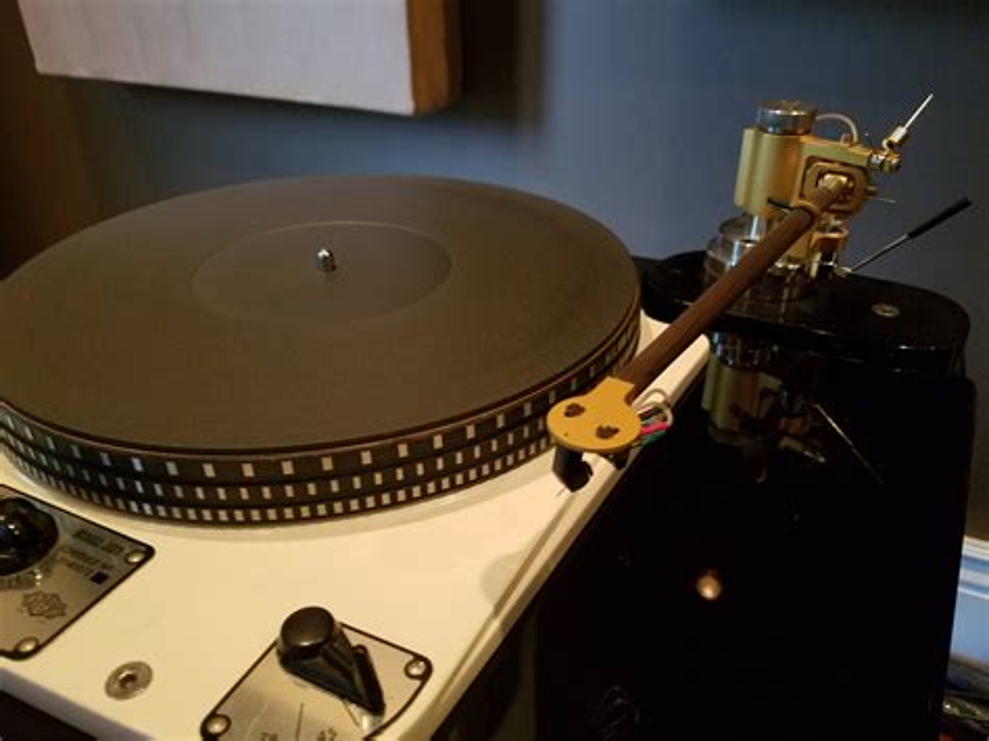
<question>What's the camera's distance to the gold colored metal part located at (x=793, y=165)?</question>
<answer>About 661mm.</answer>
